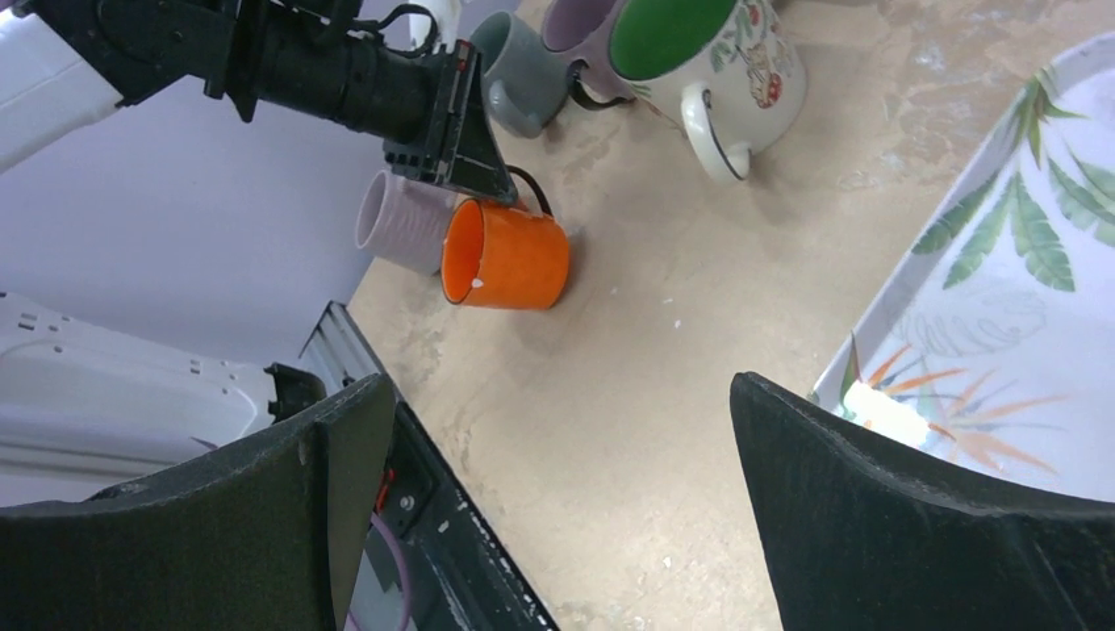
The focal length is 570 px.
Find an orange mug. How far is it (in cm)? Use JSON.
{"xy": [505, 253], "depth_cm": 45.4}
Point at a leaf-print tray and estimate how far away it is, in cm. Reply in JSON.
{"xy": [969, 371], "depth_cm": 29.2}
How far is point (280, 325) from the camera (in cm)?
78.6
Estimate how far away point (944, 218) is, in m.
0.312
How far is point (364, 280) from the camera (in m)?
0.775
